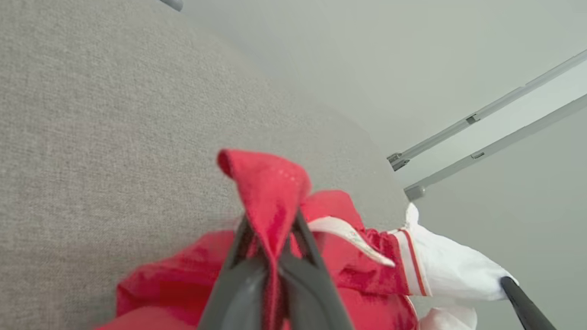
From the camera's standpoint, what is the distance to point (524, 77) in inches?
44.73

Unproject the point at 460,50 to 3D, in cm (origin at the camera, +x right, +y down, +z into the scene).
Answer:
(42.7, -29.4, 96.6)

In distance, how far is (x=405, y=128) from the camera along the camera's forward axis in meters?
1.255

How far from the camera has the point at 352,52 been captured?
885 mm

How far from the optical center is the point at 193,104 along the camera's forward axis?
0.293 metres

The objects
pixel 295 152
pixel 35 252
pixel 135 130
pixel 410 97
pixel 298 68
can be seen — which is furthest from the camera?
pixel 410 97

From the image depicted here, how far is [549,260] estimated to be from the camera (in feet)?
3.463

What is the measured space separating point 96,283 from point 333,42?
76.7 centimetres

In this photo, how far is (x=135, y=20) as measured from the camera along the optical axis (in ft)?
0.971

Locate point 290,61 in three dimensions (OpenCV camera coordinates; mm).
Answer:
(-9, -240, 867)

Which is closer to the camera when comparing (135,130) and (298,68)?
(135,130)

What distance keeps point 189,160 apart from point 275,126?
0.481ft

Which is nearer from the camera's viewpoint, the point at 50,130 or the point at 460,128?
the point at 50,130

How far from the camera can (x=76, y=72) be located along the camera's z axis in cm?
21.7

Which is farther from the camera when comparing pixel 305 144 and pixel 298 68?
pixel 298 68

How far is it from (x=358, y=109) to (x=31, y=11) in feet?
3.127

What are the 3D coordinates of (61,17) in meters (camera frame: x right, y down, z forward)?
(-0.150, -0.095, 0.232)

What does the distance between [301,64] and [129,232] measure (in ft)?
2.442

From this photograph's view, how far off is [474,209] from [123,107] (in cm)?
118.4

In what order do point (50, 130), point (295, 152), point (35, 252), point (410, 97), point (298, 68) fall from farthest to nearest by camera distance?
point (410, 97) > point (298, 68) > point (295, 152) > point (50, 130) > point (35, 252)

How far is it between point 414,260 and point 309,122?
22.3cm

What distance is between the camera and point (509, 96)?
1198 millimetres

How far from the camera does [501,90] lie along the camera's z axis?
1.170 m
